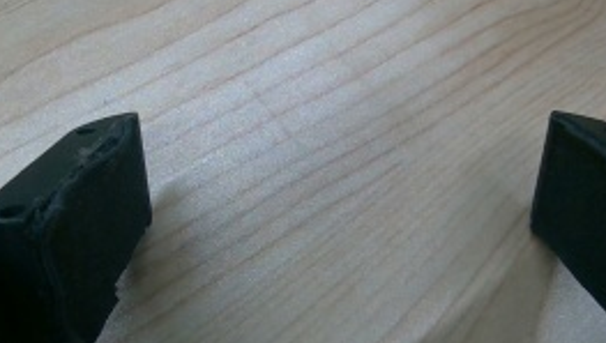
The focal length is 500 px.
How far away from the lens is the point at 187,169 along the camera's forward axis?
10.5cm

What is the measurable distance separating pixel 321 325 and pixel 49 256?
4.9 centimetres

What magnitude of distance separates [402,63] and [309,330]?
0.063 m

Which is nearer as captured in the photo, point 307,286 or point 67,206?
point 67,206

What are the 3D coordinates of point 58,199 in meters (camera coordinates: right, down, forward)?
(-0.032, 0.004, 0.067)

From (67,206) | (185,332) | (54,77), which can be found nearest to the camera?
(67,206)

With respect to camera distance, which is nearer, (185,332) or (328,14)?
(185,332)

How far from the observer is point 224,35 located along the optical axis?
118 mm

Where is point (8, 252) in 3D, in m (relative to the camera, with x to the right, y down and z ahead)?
(-0.037, 0.010, 0.063)

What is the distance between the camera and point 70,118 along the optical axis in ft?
0.360

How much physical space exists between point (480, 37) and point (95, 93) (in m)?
0.090

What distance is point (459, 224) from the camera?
10.0 centimetres

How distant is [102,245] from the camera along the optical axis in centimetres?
7.7

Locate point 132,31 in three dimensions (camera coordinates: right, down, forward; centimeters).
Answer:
(-4.1, -3.4, 11.9)

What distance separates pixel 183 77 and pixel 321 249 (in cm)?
5.0

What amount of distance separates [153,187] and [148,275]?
1.8cm

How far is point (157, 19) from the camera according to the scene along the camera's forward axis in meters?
0.120

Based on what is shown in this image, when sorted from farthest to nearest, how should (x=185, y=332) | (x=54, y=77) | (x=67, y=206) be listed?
(x=54, y=77), (x=185, y=332), (x=67, y=206)

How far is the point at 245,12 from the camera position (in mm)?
121

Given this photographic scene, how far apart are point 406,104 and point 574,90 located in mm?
39

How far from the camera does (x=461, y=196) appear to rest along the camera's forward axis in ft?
0.337

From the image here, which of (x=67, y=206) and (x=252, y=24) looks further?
(x=252, y=24)

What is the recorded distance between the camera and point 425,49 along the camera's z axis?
0.382ft
